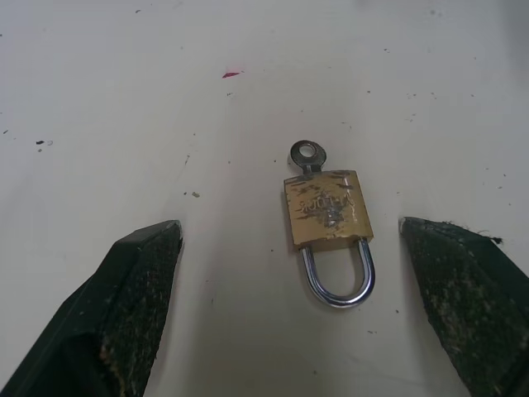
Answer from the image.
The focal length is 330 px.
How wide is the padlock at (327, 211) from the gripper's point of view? 2.3cm
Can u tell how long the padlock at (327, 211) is 5.6cm
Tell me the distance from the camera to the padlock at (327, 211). 9.7cm
